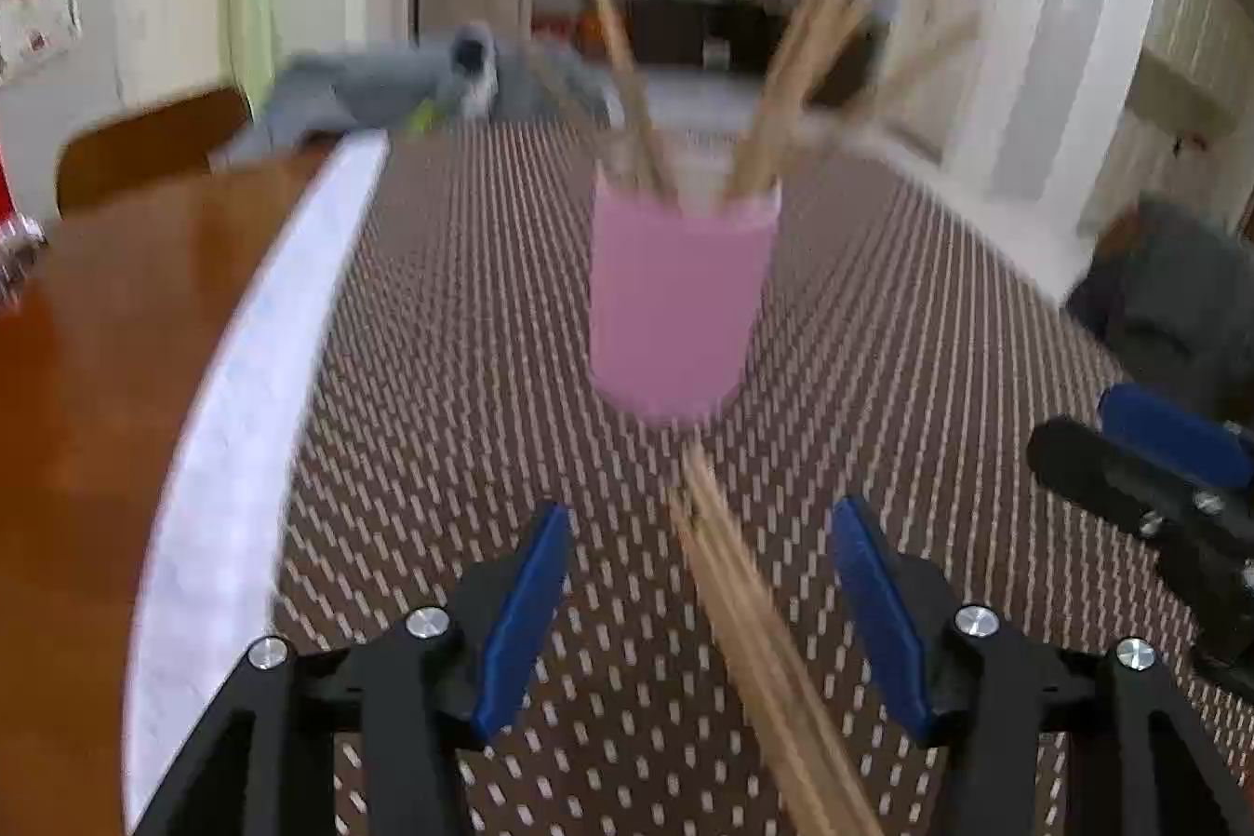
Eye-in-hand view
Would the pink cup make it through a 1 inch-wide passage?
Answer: no
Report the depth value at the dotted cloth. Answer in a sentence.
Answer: That's 13.2 inches.
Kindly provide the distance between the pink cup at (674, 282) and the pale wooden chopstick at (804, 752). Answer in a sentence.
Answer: They're about 7.1 inches apart.
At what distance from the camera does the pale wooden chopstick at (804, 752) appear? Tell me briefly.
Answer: Depth: 6.2 inches.
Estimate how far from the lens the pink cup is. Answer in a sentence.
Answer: It's roughly 8.8 inches from the lens.
